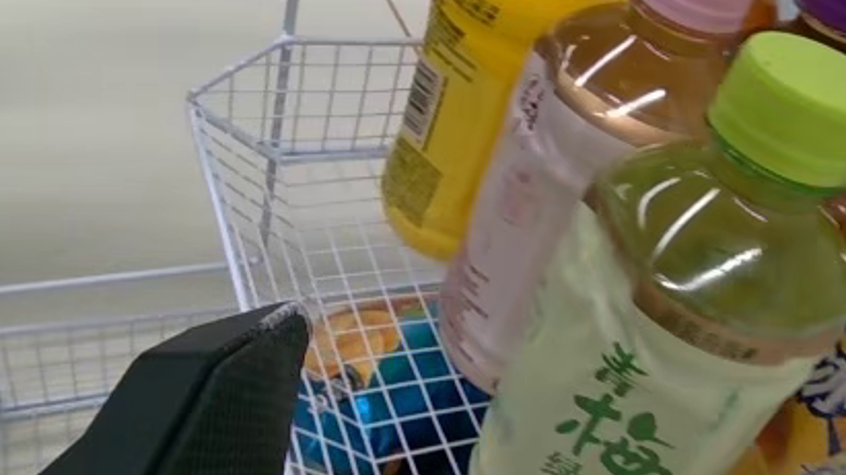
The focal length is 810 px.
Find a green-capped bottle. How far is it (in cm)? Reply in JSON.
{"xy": [655, 373], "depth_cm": 16.1}
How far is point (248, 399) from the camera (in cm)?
8.1
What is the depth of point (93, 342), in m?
0.40
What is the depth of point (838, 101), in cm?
14.7
